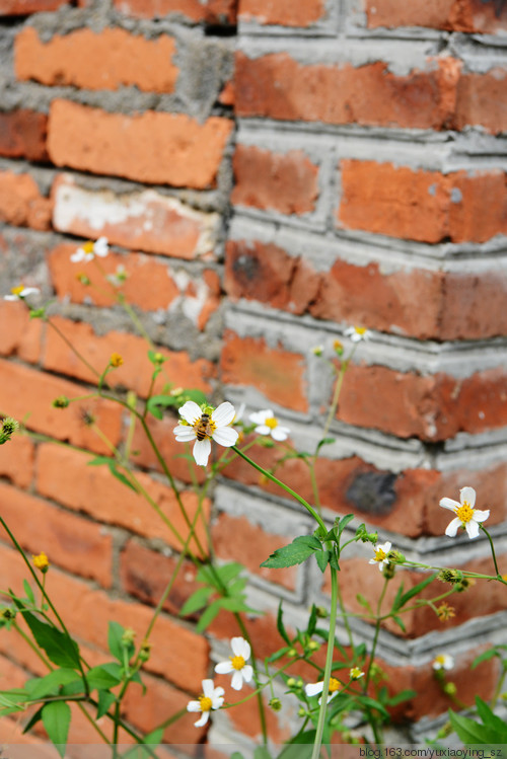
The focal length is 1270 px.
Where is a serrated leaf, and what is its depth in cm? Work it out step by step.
Position in the image: (293, 552)
Edges: (261, 565), (319, 541)
Span in the image = √((319 − 261)² + (565 − 541)²) = 63 px
Actual span ≈ 3.2 cm
Distance = focal length × actual span / span in the image = 1270 × 3.2 / 63 = 64.5 cm
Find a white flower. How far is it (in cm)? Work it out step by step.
Position in the image: (206, 429)
Edges: (176, 436), (233, 419)
Span in the image = √((233 − 176)² + (436 − 419)²) = 59 px
Actual span ≈ 2.9 cm
Distance = focal length × actual span / span in the image = 1270 × 2.9 / 59 = 62.4 cm
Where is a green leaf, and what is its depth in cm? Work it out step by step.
Position in the image: (53, 641)
Edges: (16, 602), (78, 667)
Span in the image = √((78 − 16)² + (667 − 602)²) = 90 px
Actual span ≈ 5.1 cm
Distance = focal length × actual span / span in the image = 1270 × 5.1 / 90 = 72.0 cm
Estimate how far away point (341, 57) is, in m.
0.787
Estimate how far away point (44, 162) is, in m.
1.059
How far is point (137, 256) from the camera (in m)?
0.974
